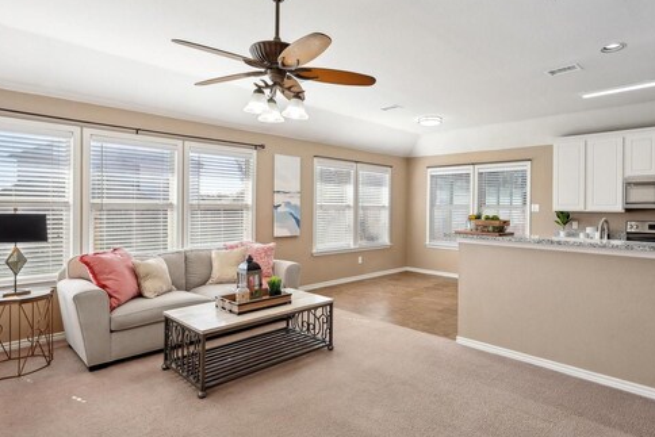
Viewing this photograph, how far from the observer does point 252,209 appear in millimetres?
5558

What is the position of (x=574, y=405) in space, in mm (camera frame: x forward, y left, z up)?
(2628, -1712, -1290)

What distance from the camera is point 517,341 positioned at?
342 cm

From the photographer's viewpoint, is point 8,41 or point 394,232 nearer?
point 8,41

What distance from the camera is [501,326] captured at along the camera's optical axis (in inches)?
139

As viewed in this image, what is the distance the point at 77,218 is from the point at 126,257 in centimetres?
68

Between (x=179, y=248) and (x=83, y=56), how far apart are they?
224 centimetres

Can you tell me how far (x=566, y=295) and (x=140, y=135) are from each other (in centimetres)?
454

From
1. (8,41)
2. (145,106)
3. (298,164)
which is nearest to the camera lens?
(8,41)

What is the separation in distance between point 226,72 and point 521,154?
4.76 metres

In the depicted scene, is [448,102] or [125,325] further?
[448,102]

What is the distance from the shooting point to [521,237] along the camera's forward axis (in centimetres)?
336

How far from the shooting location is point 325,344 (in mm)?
3756

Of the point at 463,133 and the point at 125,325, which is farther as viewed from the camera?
the point at 463,133

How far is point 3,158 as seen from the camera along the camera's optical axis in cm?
379

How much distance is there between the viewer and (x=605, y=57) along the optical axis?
10.8 ft

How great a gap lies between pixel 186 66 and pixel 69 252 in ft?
7.15

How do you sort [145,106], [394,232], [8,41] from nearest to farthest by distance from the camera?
[8,41] → [145,106] → [394,232]

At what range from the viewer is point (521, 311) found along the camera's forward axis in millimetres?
3381

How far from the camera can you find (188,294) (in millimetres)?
4069

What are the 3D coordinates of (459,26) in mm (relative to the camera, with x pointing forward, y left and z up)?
(2848, -999, 1452)

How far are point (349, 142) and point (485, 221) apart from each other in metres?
3.40

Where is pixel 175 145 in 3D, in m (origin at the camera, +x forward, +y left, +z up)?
(4.83, 1.80, 0.88)
